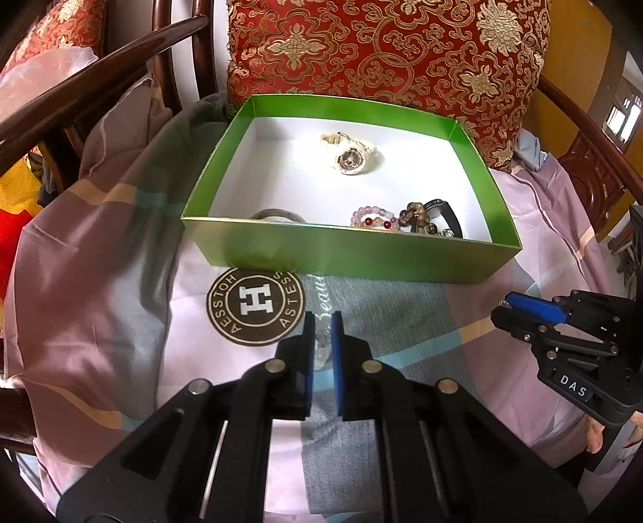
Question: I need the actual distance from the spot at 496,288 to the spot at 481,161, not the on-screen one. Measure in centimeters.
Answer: 13.7 centimeters

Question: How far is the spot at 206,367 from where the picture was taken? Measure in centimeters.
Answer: 16.1 centimeters

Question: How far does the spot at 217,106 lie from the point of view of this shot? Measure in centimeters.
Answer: 30.0 centimeters

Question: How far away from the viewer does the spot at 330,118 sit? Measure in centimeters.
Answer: 27.9 centimeters

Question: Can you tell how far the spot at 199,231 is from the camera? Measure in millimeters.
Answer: 162 millimeters

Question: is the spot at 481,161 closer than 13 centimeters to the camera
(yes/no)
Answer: no

